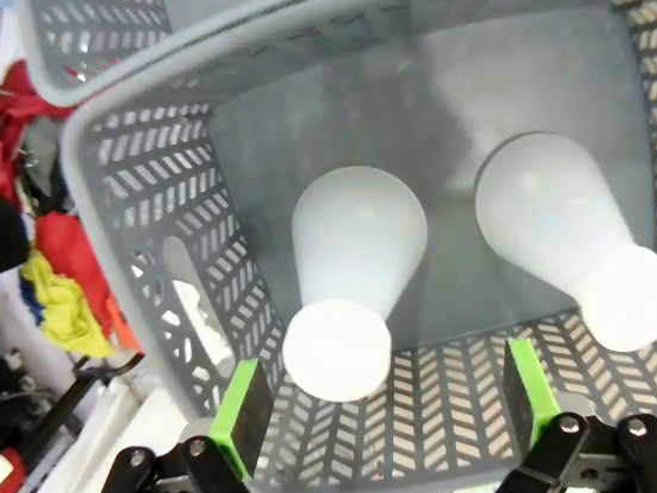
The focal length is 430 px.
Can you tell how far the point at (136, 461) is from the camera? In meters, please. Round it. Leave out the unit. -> 0.09
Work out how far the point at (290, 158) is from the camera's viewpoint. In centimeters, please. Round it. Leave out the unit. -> 26
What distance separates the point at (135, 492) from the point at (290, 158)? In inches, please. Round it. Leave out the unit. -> 8
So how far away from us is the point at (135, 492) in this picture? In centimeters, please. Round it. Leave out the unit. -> 9
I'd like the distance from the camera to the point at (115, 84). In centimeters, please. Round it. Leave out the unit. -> 14
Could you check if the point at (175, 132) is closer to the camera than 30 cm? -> Yes.
